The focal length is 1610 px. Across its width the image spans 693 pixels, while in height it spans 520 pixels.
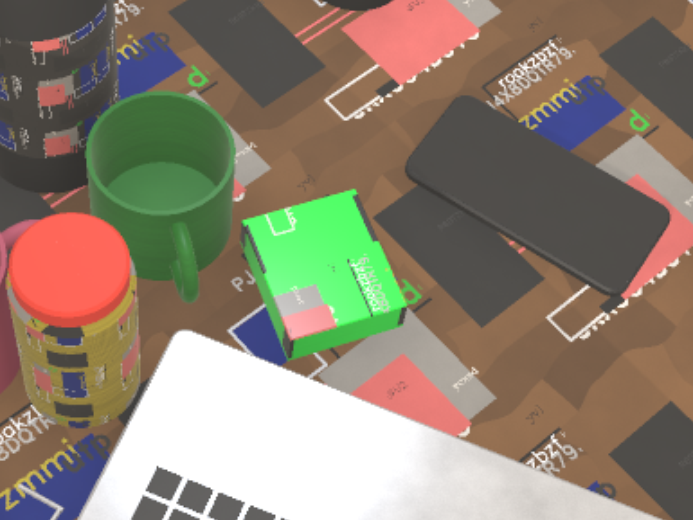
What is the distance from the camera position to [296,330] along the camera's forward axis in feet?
3.099

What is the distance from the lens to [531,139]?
1.052m

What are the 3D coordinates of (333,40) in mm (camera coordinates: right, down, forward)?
(-9, -148, 1088)

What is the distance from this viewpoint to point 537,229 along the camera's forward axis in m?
1.017

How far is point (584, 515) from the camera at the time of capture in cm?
92.0

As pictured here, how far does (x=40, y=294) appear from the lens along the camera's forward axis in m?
0.816

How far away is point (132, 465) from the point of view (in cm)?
91.0

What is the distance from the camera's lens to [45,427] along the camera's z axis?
929 millimetres

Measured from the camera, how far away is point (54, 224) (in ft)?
2.748

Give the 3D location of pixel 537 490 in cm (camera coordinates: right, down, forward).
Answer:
(10.9, 13.1, 92.5)

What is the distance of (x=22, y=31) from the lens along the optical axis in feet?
2.843
